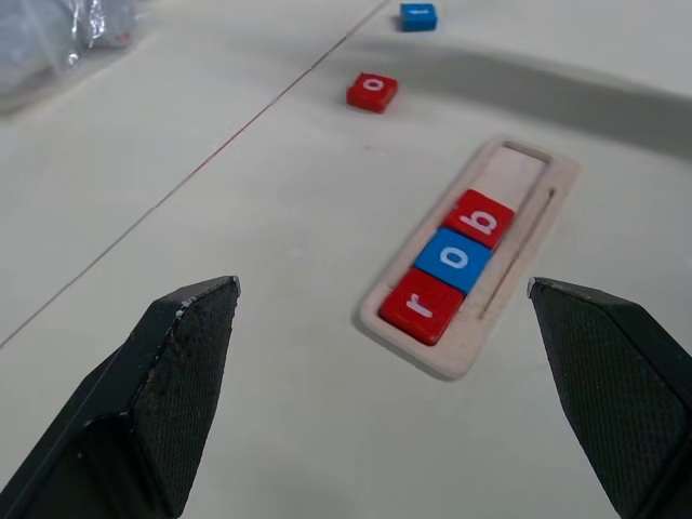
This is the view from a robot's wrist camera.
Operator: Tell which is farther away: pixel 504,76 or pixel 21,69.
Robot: pixel 504,76
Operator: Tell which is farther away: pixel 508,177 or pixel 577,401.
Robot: pixel 508,177
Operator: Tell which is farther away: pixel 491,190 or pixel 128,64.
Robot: pixel 128,64
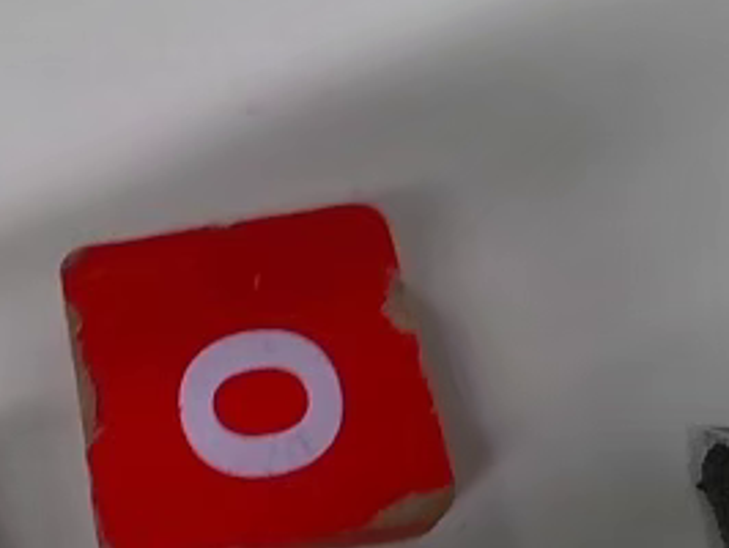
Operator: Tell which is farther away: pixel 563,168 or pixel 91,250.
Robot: pixel 563,168
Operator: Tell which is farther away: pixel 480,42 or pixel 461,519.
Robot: pixel 480,42
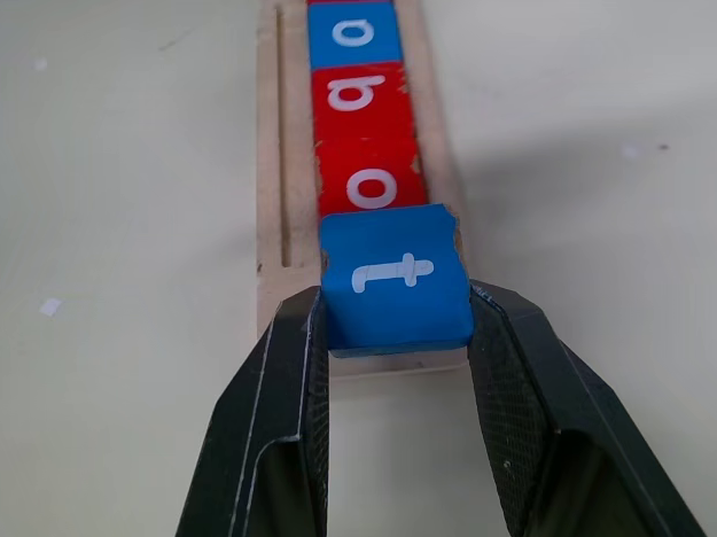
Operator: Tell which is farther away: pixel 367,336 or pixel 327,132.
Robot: pixel 327,132
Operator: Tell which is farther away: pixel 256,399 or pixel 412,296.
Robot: pixel 412,296
